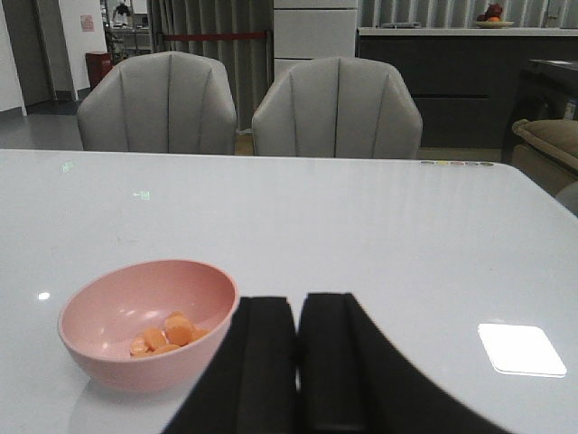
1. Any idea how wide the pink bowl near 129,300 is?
12.8 cm
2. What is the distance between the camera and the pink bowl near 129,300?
39.7 cm
